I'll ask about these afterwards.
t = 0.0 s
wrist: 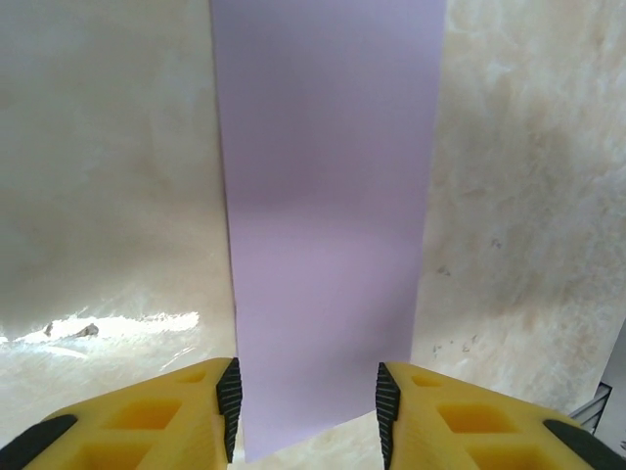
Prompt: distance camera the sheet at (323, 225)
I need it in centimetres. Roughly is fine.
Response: 16 cm

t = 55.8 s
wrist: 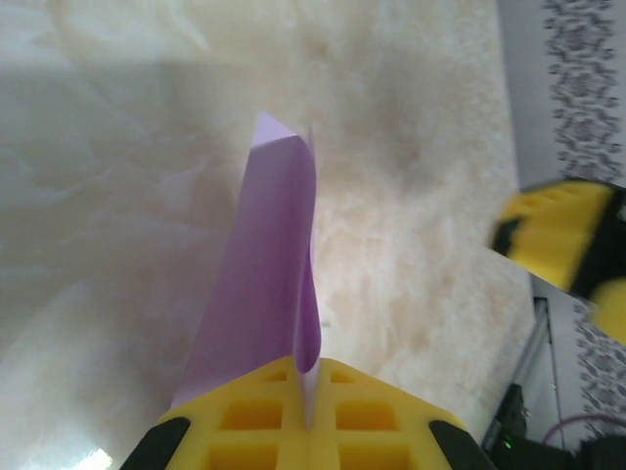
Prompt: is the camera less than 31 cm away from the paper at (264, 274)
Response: Yep

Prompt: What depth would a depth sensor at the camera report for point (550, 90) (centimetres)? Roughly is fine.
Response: 53 cm

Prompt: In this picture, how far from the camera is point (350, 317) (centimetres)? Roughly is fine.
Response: 23 cm

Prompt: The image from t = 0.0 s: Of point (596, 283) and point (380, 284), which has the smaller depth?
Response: Point (380, 284)

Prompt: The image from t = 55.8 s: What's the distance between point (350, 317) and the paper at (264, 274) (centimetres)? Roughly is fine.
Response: 7 cm

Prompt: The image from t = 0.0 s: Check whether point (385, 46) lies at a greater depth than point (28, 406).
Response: Yep

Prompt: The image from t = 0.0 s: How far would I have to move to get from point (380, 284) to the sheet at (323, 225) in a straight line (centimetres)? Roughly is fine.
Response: 5 cm

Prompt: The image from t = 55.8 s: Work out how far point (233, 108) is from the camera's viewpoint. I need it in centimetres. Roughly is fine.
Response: 17 cm

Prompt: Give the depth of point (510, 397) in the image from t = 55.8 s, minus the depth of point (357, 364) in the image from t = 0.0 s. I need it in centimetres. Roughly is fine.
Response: 24 cm

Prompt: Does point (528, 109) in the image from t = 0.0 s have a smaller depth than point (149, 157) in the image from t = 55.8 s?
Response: Nope

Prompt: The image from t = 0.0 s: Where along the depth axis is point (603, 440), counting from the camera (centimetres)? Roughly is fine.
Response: 61 cm

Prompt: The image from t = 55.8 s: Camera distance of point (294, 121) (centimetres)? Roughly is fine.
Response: 20 cm

